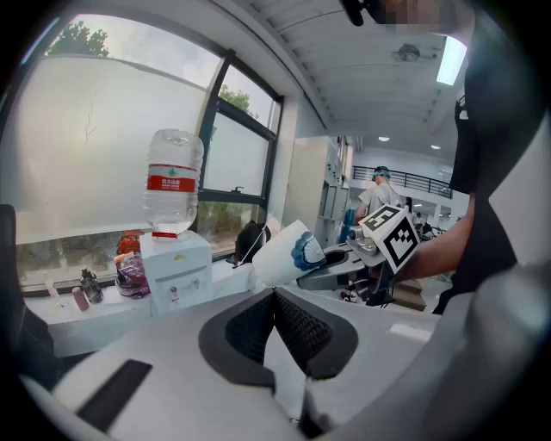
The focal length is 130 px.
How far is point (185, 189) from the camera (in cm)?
46.1
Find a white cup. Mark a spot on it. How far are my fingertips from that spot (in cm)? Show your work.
Where the fingertips would meet: pixel (283, 280), depth ~ 11.0 cm
White cup: pixel (294, 253), depth ~ 16.6 cm
Ahead = object depth - fingertip depth = 16.6 - 11.0 = 5.6 cm
Right of the fingertips ~ 1.7 cm
Down from the fingertips ~ -1.1 cm
Distance = sqrt(ahead**2 + right**2 + down**2) = sqrt(5.6**2 + 1.7**2 + (-1.1)**2) = 6.0 cm
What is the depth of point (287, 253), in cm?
17.1
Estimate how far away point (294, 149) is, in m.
1.42
